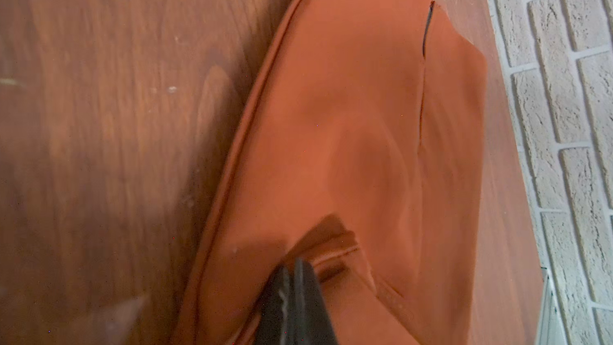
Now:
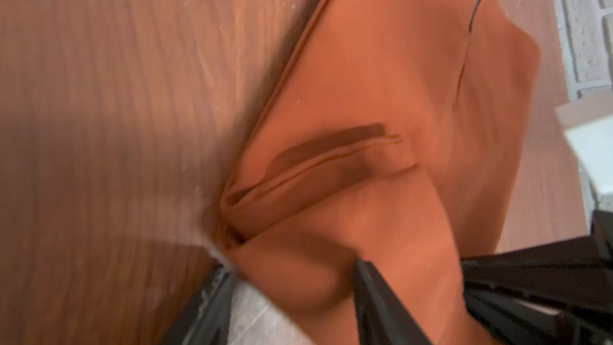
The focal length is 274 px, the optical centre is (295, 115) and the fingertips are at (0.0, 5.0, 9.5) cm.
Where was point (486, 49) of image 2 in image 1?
[441, 72]
